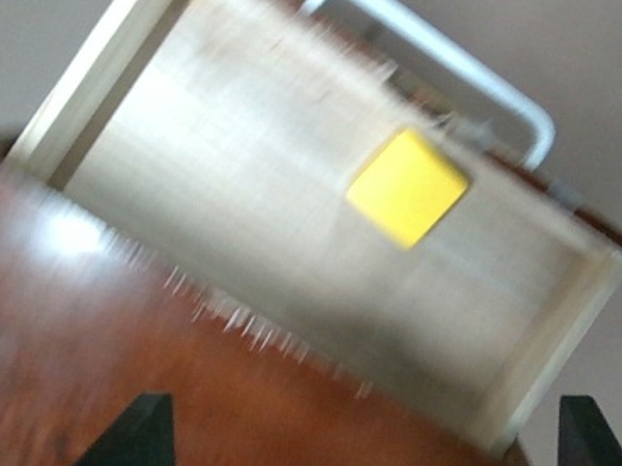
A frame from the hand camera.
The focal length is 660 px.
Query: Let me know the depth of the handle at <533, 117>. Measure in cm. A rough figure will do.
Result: approximately 41 centimeters
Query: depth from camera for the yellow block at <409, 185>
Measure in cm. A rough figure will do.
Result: approximately 37 centimeters
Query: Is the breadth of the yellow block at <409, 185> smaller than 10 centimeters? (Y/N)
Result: Y
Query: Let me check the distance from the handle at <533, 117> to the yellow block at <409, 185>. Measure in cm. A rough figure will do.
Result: approximately 10 centimeters
